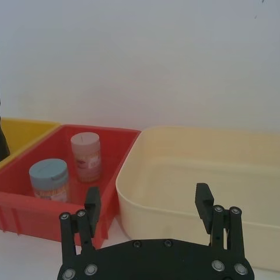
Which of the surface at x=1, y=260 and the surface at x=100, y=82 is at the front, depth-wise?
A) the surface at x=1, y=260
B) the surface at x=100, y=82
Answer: A)
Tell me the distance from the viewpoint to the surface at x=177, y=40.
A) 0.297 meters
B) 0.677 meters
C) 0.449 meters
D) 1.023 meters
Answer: C)
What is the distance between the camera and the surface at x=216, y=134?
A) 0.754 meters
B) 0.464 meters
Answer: B)
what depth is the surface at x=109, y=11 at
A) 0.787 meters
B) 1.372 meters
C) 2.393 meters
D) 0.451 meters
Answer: D)
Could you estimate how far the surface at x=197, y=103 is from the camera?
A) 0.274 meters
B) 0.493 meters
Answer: B)
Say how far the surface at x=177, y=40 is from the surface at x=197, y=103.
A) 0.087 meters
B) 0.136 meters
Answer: B)
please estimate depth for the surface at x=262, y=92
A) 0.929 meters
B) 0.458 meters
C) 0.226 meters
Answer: B)
